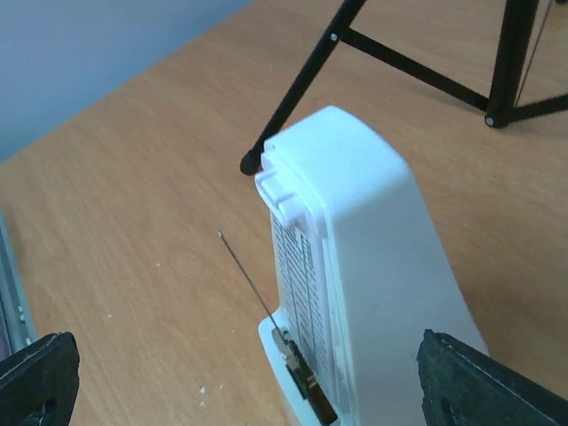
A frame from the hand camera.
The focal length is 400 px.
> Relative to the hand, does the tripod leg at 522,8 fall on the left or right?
right
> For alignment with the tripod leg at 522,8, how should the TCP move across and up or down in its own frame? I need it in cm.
right 17.8 centimeters, then up 8.3 centimeters
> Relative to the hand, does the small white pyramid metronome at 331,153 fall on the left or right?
right
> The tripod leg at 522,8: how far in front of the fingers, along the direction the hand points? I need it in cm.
approximately 21.7 centimeters
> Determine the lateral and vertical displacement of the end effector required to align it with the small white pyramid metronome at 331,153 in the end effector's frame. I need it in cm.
right 2.3 centimeters, then up 4.0 centimeters
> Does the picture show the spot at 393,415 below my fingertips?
yes
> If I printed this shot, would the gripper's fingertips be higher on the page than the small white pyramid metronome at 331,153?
no
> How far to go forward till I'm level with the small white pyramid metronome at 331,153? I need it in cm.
approximately 3.4 centimeters
